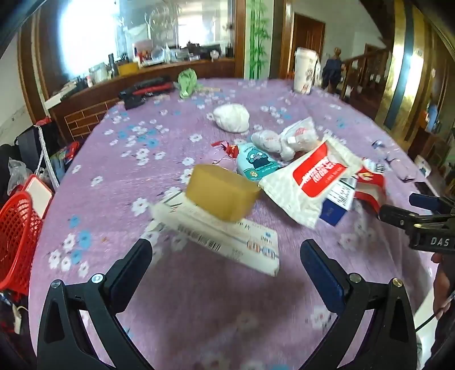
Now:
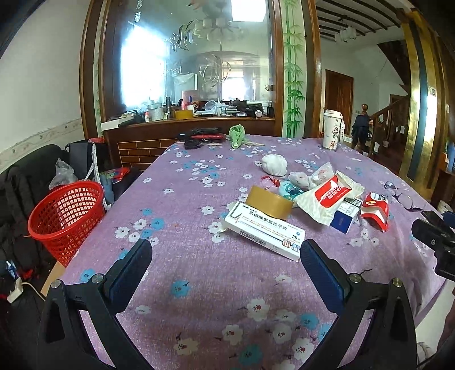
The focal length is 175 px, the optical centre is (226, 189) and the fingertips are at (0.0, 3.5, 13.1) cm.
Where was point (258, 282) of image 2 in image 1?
[212, 327]
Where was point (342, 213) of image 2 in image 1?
[332, 203]
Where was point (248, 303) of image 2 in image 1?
[202, 359]
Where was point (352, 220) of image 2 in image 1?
[345, 212]
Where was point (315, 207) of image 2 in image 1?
[294, 195]
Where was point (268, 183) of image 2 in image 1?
[219, 154]
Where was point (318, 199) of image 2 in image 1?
[298, 182]
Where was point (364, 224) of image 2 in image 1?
[357, 209]
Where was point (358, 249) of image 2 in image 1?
[351, 251]
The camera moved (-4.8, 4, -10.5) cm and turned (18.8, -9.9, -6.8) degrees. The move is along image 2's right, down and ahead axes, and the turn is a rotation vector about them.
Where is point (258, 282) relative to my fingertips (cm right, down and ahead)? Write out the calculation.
Same point in image 1: (212, 327)
Lens distortion: too large to triangulate
Depth ~ 17.7 cm
Right of the camera ~ 3.6 cm
Down from the camera ~ 10.6 cm
Offset = (right, down, depth) - fingertips = (3.6, 10.6, 17.7) - (0.0, 3.5, 13.1) = (3.6, 7.1, 4.6) cm
Between the fingers? no
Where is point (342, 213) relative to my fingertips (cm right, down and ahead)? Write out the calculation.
Same point in image 1: (332, 203)
Lens distortion: large, but it has little effect on this depth
Corrected for the turn = (332, 203) rotated by (-18.8, 9.9, 6.8) degrees = (387, 290)
Shift in y = 290 - 213 = 77 px
Pixels from centre = 290 - 189 = 101 px
Depth = (focal length * move down - pixels from centre * move ahead) / shift = (175 * 4 - 101 * (-10.5)) / 77 = (700 - (-1060.5)) / 77 = 1760.5 / 77 = 22.9 cm
Right of the camera ~ 18.1 cm
Down from the camera ~ 3.8 cm
Offset = (right, down, depth) - fingertips = (18.1, 3.8, 22.9) - (0.0, 3.5, 13.1) = (18.1, 0.3, 9.8) cm
Between the fingers? no
